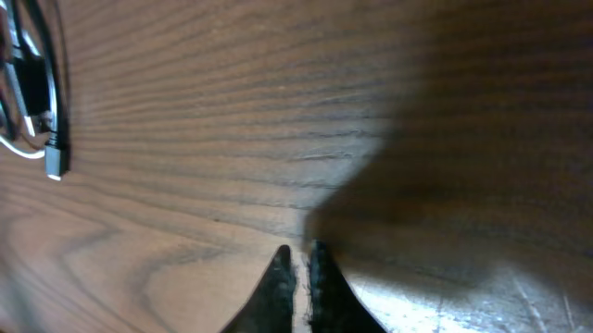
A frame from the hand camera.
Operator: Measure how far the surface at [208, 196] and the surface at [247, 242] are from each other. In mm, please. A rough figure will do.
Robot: Looks like 24mm.
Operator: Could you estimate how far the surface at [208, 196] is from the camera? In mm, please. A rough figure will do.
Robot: About 119mm from the camera.
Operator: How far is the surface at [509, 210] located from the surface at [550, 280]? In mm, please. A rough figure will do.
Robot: Approximately 19mm.
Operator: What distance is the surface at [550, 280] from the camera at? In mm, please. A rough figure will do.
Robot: Depth: 69mm.
